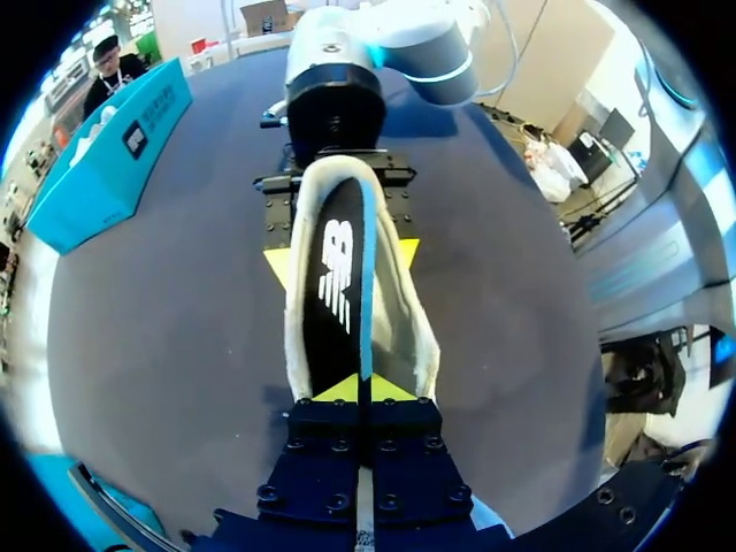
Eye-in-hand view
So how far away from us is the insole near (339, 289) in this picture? The depth is 0.114 metres.
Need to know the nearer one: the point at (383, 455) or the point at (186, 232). The nearer one is the point at (383, 455).
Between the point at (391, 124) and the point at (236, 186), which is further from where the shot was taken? That's the point at (391, 124).
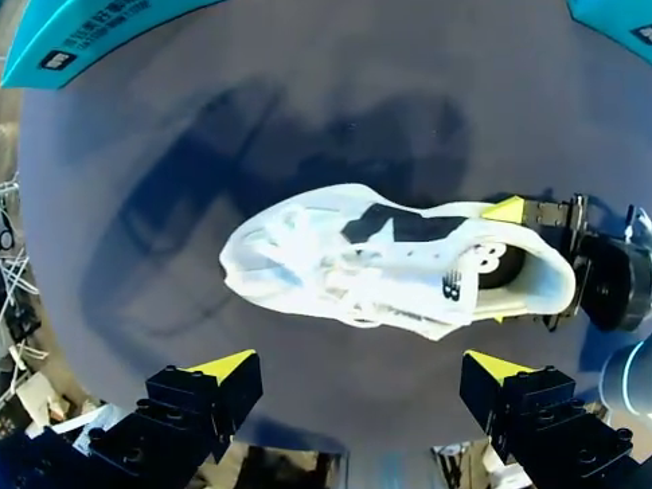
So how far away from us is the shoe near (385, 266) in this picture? The depth is 0.179 metres.
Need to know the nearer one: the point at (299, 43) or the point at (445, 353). The nearer one is the point at (299, 43).
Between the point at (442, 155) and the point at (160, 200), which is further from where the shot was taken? That's the point at (160, 200).
